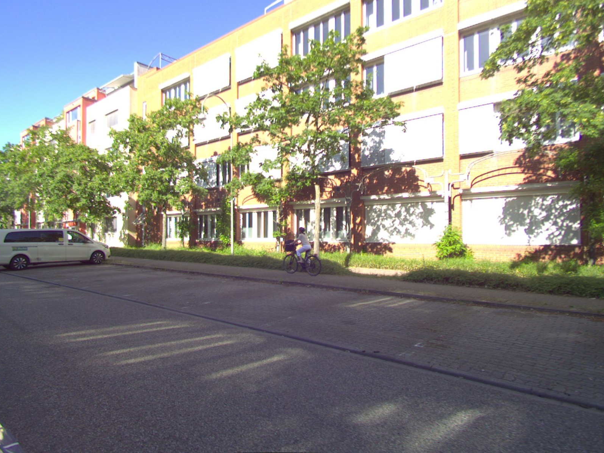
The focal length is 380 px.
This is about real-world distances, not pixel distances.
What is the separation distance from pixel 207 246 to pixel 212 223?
1705 millimetres

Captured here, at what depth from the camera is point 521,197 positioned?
15.3 metres

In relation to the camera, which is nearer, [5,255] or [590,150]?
[590,150]

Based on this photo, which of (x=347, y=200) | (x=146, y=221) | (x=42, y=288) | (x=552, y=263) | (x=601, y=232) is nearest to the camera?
(x=42, y=288)

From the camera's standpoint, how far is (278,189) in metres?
22.1

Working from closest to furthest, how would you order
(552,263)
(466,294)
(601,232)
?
(466,294)
(601,232)
(552,263)

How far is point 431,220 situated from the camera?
17.4 m

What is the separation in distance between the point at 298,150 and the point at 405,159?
525cm

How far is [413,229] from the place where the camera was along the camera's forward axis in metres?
17.9

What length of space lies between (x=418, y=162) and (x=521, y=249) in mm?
5485

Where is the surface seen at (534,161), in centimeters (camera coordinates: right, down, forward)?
(881, -242, 1488)

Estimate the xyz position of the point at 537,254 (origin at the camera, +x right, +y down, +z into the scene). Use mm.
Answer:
(8859, 1011, 14786)

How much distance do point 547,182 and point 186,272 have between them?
1402cm

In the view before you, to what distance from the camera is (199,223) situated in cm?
2777

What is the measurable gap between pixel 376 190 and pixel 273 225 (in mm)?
7298

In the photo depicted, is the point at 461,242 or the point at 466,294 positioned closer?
the point at 466,294

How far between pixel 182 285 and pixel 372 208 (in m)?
10.9

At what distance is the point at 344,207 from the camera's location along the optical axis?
2017 cm

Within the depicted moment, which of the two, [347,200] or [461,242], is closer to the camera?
[461,242]

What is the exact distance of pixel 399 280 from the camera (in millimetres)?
12484

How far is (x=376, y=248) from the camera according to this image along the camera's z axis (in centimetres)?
1873

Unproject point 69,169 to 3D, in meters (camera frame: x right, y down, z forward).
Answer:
(-16.59, -3.96, 25.88)

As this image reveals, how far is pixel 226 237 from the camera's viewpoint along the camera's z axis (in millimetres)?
23823
